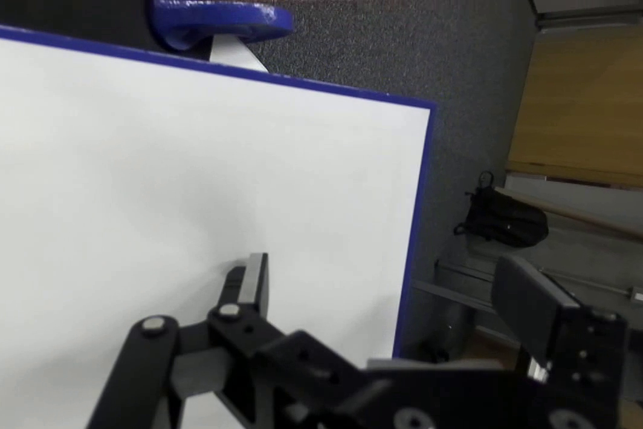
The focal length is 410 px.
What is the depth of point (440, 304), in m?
2.810
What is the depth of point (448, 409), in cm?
7.9
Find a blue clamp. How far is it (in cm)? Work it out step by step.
Location: (185, 20)
Edges: (150, 25), (292, 25)
Apparent span = 292 - 150 = 142 px
Physical span ~ 7.5 cm
Depth = focal length * physical span / apparent span = 410 * 7.5 / 142 = 21.7 cm
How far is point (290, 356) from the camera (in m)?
0.091
